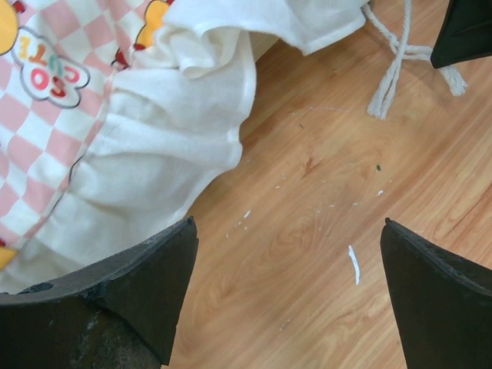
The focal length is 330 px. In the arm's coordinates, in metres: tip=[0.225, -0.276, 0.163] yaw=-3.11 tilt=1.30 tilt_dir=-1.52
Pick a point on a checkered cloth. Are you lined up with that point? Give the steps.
Checkered cloth: at (28, 134)
Spot straight below the gripper: (301, 276)
Gap right in the picture ≈ -0.143 m
Gap up in the picture ≈ 0.055 m
Picture right, in the arm's axes = (cos(yaw), sin(yaw)) = (cos(-3.11), sin(-3.11)) = (-1.000, -0.032)
Picture up, in the arm's axes = (-sin(yaw), cos(yaw)) = (0.032, -1.000)
Move = gap right × picture right + gap up × picture up = -0.143 × (-1.000, -0.032) + 0.055 × (0.032, -1.000) = (0.145, -0.050) m
Goal = tip + move = (0.225, -0.276) + (0.145, -0.050) = (0.370, -0.326) m
Distance to move = √(0.145² + (-0.050)²) = 0.153 m
Lined up (within 0.02 m)? 0.153 ≥ 0.02, so no
